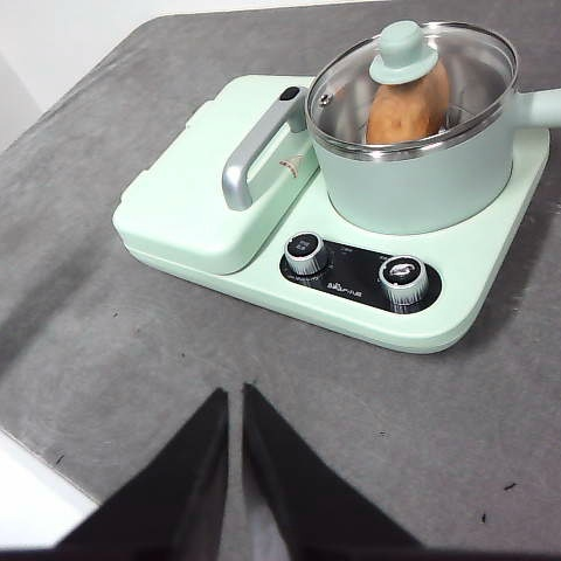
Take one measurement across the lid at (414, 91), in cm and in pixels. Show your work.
True span ~ 14.9 cm
Opposite edges: (310, 91), (510, 91)
Span in pixels = 510 - 310 = 200 px
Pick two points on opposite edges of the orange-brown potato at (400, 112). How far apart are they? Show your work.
True span ~ 6.9 cm
Opposite edges: (367, 127), (449, 92)
Span in pixels = sqrt((449 - 367)**2 + (127 - 92)**2) = 89 px
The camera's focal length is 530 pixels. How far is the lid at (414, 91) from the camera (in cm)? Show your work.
Depth = focal length * true span / span in pixels = 530 * 14.9 / 200 = 39.5 cm
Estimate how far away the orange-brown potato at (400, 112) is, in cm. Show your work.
Depth = focal length * true span / span in pixels = 530 * 6.9 / 89 = 41.1 cm
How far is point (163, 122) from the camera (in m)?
0.80
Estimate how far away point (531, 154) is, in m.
0.44
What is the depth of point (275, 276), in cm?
45.0
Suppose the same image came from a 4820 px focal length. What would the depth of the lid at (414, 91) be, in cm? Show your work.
Depth = focal length * true span / span in pixels = 4820 * 14.9 / 200 = 359.1 cm
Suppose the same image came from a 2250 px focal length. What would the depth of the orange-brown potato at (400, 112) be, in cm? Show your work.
Depth = focal length * true span / span in pixels = 2250 * 6.9 / 89 = 174.4 cm
